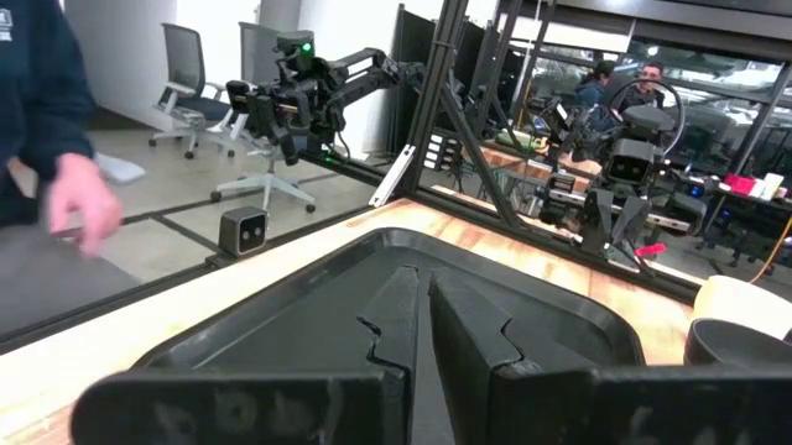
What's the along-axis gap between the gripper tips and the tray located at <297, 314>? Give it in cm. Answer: About 24.5 cm.
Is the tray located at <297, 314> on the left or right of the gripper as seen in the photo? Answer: Left.
